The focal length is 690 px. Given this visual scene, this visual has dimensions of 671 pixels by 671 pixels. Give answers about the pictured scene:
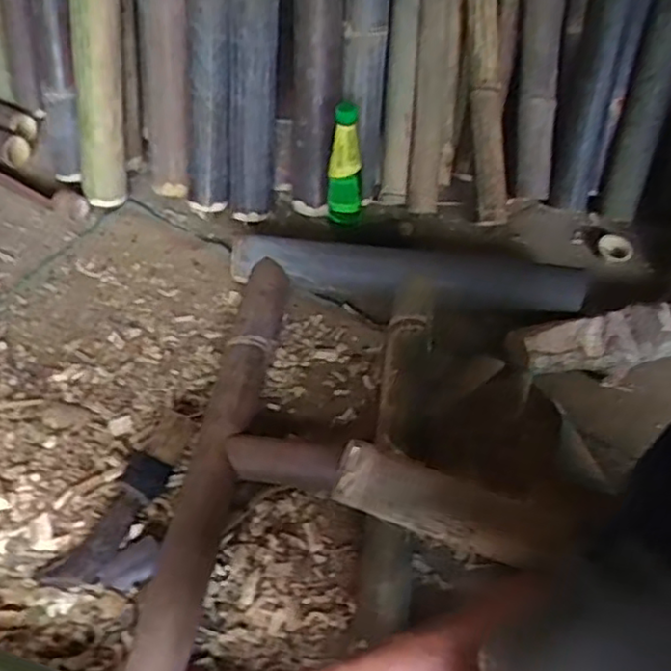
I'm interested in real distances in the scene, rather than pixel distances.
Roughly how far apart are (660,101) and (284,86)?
1.895ft

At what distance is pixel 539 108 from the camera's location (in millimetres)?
1083

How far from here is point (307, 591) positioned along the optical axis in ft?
2.441

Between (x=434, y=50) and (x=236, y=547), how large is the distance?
2.654 feet

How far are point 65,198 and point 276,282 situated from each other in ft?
1.258

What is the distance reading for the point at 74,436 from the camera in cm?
85.5

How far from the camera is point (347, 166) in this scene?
3.316 feet

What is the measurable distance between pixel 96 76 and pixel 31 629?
2.413 ft

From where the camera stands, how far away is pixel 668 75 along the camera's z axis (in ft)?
3.449

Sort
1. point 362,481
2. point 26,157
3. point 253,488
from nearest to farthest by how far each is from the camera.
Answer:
point 362,481 < point 253,488 < point 26,157

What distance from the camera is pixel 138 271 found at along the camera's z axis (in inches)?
41.08

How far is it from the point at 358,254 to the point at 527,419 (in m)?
0.322

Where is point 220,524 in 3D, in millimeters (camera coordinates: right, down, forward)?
(-125, 206, 746)

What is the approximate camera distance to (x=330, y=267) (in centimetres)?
97.8

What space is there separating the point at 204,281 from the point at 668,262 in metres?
0.703

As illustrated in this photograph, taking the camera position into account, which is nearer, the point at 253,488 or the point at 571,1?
the point at 253,488

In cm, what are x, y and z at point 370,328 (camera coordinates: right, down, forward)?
(5.0, -1.0, 97.2)

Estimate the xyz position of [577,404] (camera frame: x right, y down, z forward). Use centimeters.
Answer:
(31.6, 9.0, 89.6)

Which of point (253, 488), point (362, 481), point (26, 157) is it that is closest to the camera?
point (362, 481)

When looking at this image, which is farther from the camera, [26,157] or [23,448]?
[26,157]

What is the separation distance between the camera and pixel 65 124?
109.8 centimetres

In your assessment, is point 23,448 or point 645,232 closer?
point 23,448

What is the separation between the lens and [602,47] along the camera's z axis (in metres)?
1.056
